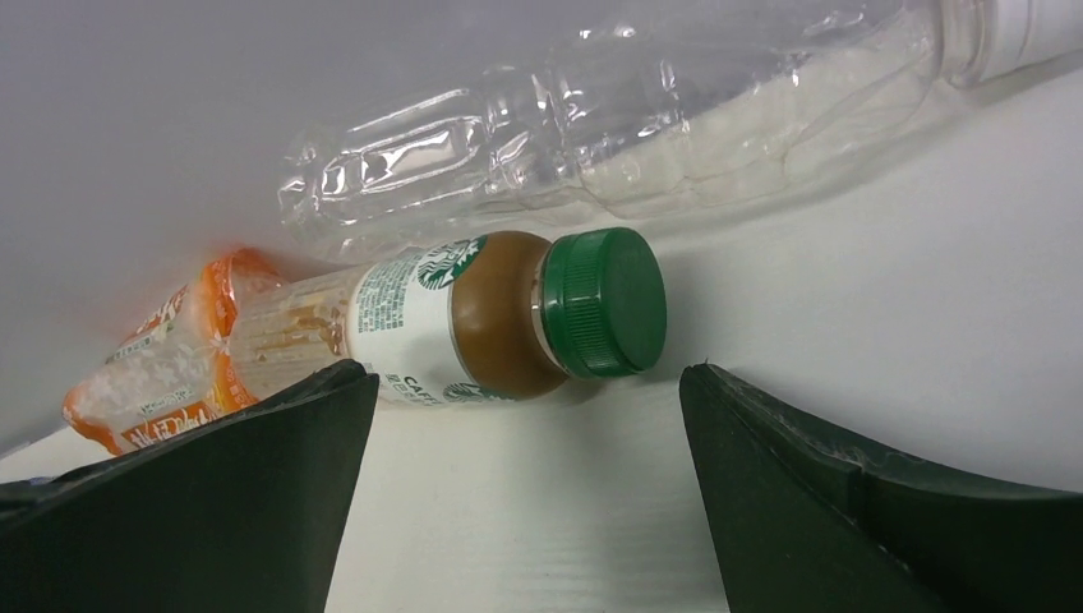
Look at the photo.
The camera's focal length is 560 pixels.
Does the bottle @ (498,313) surpass 4 in in width?
No

What's the camera's distance to the bottle @ (498,313)?
5.8 in

